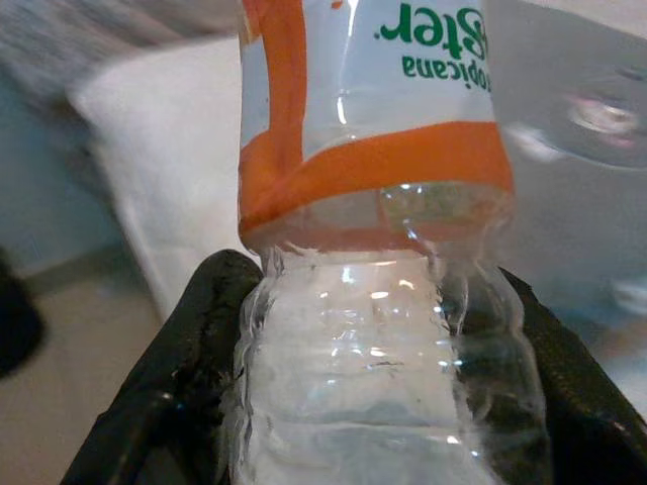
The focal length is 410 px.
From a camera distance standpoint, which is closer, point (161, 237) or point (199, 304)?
point (199, 304)

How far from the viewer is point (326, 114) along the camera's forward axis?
0.066 m

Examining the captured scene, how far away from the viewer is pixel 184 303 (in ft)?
0.230

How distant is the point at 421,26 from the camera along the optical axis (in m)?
0.066

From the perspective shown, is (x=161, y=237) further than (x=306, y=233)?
Yes

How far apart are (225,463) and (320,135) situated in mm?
54

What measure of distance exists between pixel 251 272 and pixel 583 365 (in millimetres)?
57

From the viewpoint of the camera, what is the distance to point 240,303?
0.237 feet

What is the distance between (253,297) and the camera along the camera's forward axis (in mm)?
73

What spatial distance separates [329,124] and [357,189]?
12mm

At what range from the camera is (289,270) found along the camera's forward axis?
7.2 centimetres

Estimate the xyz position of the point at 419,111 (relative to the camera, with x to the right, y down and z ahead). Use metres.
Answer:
(0.015, -0.020, 0.065)

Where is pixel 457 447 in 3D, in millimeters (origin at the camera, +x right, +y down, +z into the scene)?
(20, 31, 62)

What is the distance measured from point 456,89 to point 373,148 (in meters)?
0.018

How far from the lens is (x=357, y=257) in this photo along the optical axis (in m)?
0.068

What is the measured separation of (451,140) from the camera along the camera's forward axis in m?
0.065

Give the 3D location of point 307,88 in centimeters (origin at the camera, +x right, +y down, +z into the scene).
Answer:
(-0.3, -2.5, 6.7)

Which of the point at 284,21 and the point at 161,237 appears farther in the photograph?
the point at 161,237

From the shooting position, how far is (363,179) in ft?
0.202
